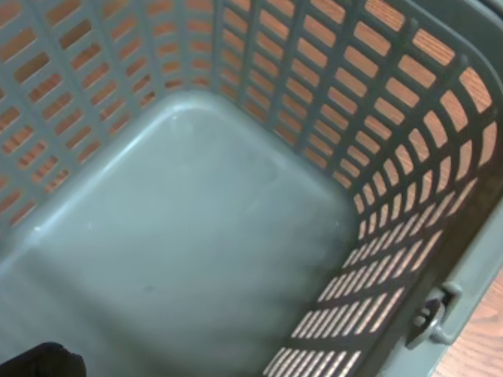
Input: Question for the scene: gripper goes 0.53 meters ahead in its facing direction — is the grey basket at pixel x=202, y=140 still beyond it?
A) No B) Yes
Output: A) No
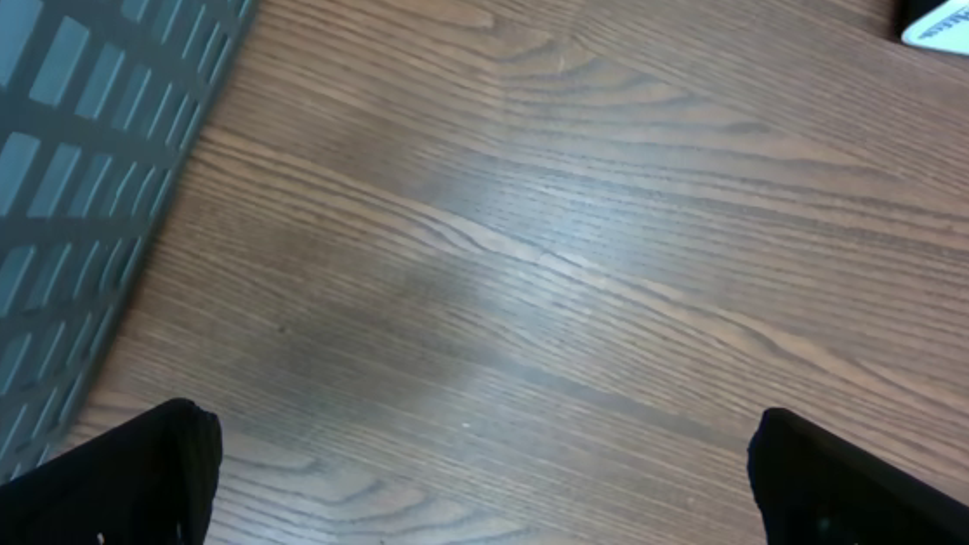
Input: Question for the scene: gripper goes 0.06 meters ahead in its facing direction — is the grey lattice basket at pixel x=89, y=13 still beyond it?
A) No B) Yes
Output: B) Yes
